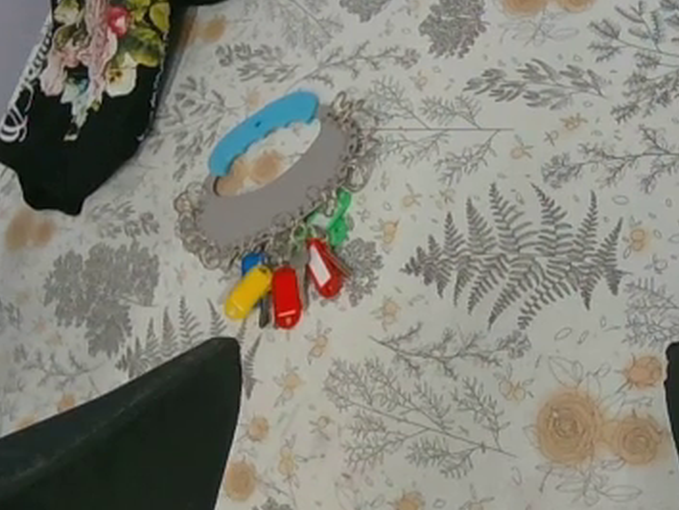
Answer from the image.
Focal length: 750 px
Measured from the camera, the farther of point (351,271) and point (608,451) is point (351,271).
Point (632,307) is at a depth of 43cm.
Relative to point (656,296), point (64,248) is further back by 34cm.
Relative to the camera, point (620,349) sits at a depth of 43cm.
